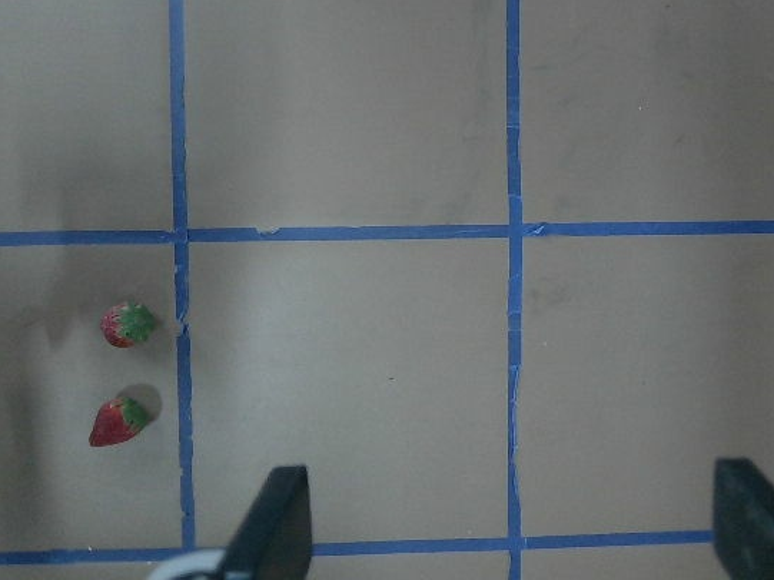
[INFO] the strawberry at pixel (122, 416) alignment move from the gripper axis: 25cm left and 10cm down
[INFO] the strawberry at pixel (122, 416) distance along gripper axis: 30cm
